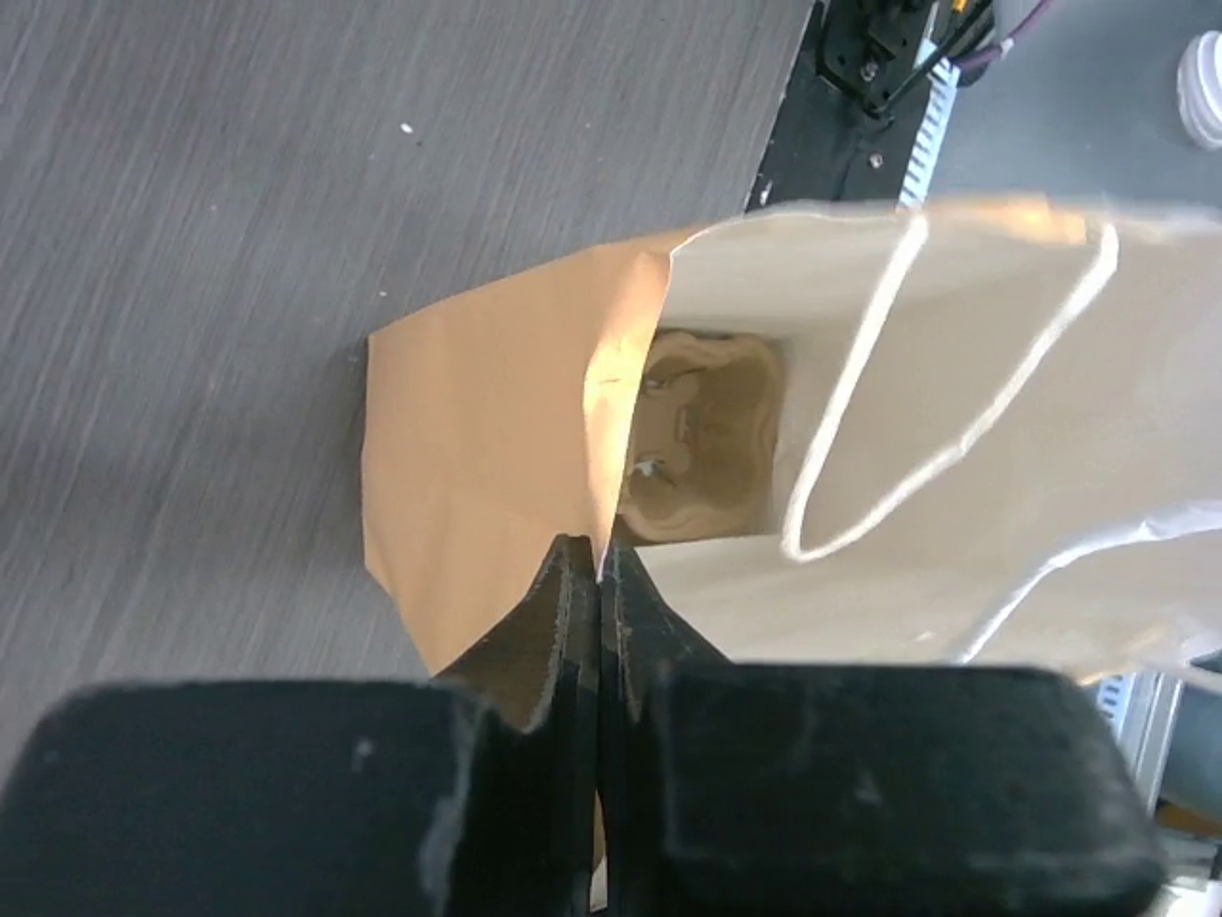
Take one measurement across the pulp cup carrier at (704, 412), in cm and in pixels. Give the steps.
Actual size: about 9.9 cm
Edges: (689, 540), (714, 339)
Size in the image = sqrt((714 - 689)^2 + (540 - 339)^2) = 203 px
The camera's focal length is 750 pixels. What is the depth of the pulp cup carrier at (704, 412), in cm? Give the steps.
Depth = focal length * actual size / size in the image = 750 * 9.9 / 203 = 36.6 cm
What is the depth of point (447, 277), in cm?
37.0
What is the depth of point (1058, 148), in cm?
57.0
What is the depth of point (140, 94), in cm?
31.0
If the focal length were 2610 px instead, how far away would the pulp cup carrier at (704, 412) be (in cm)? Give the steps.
Depth = focal length * actual size / size in the image = 2610 * 9.9 / 203 = 127.3 cm
